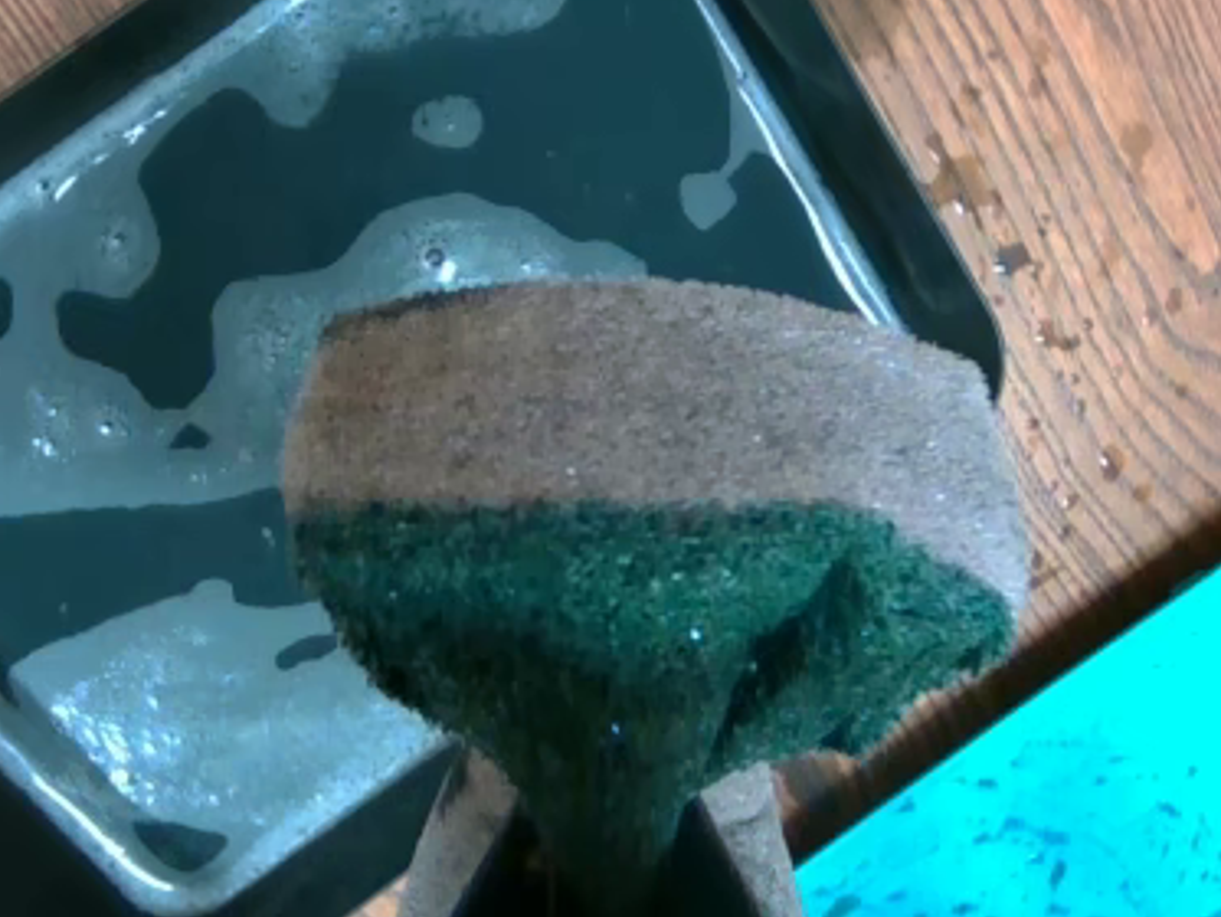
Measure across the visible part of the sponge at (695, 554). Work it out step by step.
True size ≈ 4.5 cm
Endpoints: (506, 289), (831, 744)
Apparent size = sqrt((831 - 506)^2 + (744 - 289)^2) = 559 px
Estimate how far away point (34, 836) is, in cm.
26.2
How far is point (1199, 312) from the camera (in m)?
0.318
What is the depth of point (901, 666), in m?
0.085
